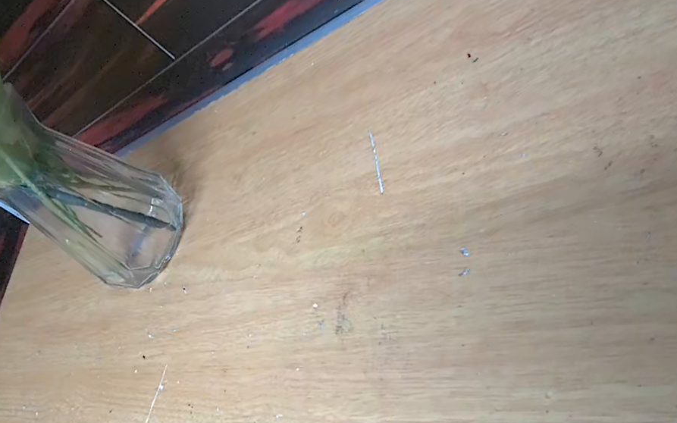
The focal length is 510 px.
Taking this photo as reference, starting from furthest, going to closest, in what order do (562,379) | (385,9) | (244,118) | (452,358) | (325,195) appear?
(244,118)
(385,9)
(325,195)
(452,358)
(562,379)

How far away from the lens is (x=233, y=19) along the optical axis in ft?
1.61

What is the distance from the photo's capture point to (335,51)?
0.45 metres

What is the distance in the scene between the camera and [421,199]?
0.33 m

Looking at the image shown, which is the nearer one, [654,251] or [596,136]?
[654,251]

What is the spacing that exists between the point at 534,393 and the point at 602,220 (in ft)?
0.26

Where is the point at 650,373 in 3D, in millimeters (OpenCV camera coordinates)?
(114, 60, 228)

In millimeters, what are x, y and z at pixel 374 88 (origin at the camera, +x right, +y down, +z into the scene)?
(20, -80, 399)

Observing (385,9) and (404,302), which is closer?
(404,302)

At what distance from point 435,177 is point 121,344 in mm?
297

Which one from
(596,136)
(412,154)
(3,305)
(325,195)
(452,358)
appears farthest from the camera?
(3,305)

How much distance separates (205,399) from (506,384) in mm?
195

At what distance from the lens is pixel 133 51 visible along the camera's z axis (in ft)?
1.70

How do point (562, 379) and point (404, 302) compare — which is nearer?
point (562, 379)

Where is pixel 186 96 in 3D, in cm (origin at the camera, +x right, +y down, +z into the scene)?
(-17.1, -12.0, 56.4)

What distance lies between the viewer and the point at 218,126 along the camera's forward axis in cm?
50.4

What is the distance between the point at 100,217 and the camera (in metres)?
0.40

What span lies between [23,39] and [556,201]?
0.52m

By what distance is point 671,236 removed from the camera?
25.0 cm

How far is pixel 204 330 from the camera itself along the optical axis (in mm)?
375

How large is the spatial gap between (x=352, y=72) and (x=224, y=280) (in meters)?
0.18

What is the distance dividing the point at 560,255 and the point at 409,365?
0.08 metres

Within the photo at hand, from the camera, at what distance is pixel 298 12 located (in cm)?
48.9
